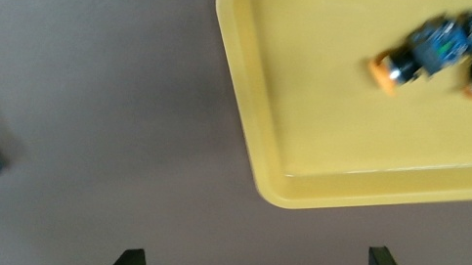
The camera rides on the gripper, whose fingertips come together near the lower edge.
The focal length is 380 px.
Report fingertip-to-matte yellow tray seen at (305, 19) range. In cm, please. 23.7 centimetres
